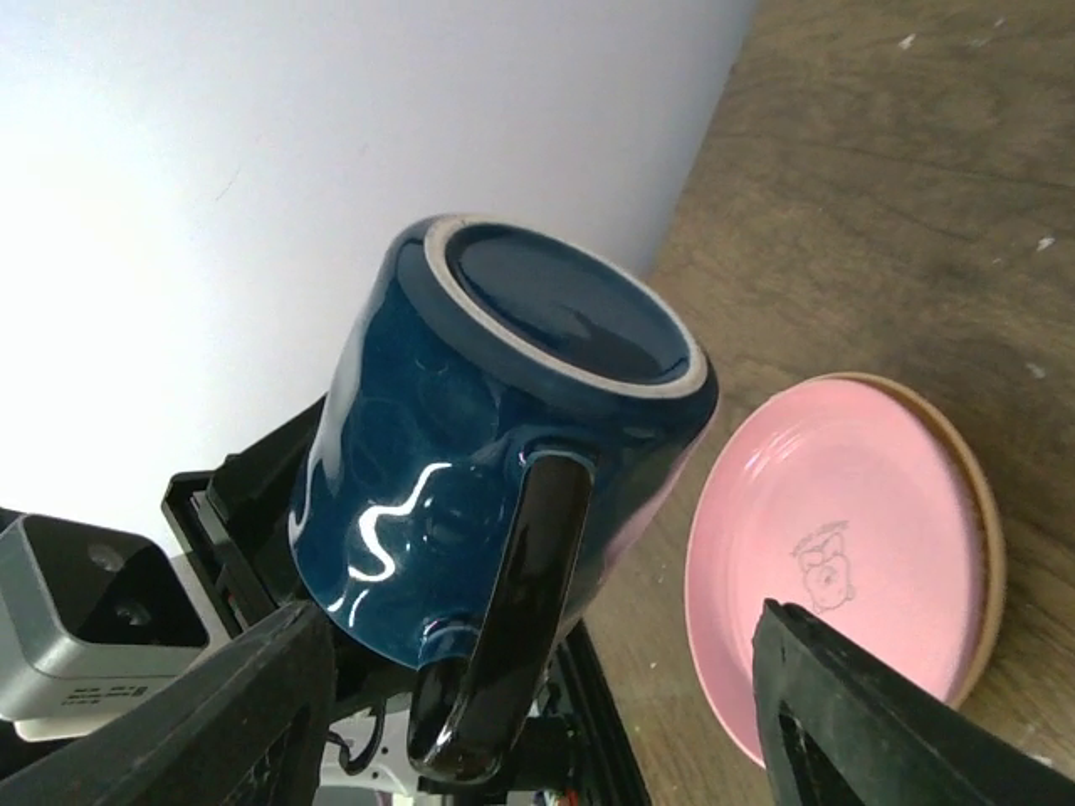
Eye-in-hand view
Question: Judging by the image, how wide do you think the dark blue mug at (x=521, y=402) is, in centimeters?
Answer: 7.3 cm

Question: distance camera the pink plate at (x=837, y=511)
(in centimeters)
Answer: 35.9 cm

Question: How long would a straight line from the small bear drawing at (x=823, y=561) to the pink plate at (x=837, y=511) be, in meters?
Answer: 0.029 m

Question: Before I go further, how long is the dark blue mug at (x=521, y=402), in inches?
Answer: 4.3 in

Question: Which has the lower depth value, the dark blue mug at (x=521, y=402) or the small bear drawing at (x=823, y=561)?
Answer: the dark blue mug

